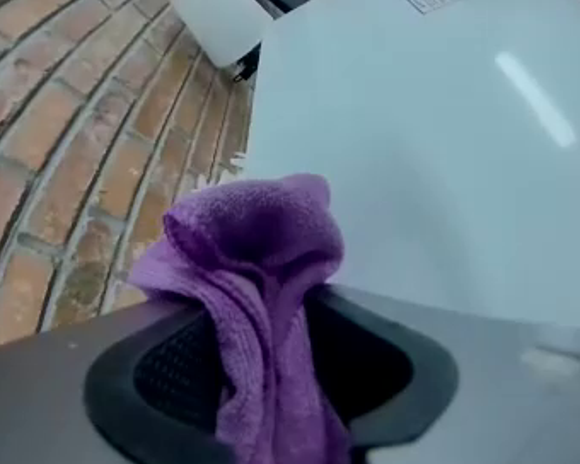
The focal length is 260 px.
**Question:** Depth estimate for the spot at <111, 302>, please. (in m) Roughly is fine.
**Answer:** 0.26

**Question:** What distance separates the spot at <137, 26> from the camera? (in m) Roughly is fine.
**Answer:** 0.30

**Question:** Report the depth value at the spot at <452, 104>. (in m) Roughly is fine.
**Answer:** 0.13

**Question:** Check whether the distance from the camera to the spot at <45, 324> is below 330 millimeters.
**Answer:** Yes.

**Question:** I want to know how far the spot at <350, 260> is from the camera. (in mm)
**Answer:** 141

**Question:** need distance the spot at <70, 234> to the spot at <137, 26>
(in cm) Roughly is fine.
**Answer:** 37

